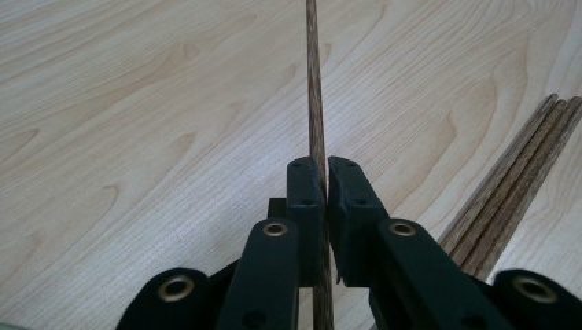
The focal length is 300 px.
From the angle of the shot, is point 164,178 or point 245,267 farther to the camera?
point 164,178

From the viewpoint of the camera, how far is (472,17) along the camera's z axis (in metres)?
0.24

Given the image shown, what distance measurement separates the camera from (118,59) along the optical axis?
0.661 feet

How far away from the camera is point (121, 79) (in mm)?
195

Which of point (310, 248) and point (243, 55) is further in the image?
point (243, 55)

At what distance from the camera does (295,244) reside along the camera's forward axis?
6.7 centimetres

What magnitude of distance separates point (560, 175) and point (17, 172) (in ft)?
1.03

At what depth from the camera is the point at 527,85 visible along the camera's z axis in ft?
0.68

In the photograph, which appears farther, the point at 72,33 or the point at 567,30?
the point at 567,30

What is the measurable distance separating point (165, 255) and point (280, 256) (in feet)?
0.35

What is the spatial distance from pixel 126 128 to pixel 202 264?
3.76 inches

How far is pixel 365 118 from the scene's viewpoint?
0.621 ft

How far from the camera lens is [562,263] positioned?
0.15 metres

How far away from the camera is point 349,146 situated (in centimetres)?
18.0

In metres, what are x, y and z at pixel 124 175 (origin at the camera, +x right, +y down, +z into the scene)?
(-0.093, 0.005, 0.166)

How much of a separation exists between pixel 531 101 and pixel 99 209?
0.28 meters

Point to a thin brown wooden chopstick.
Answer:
(316,96)

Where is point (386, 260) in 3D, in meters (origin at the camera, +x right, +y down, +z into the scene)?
(0.021, 0.021, 0.066)
